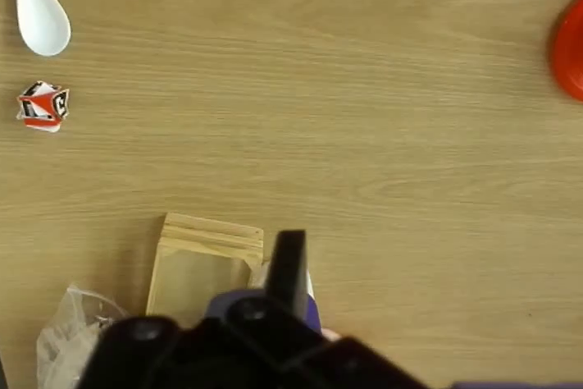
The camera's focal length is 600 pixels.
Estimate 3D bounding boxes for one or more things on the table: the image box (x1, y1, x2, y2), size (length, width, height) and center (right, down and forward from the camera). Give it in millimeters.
- red and white wrapper: [16, 81, 69, 132]; [43, 40, 36]; [-240, -89, 620] mm

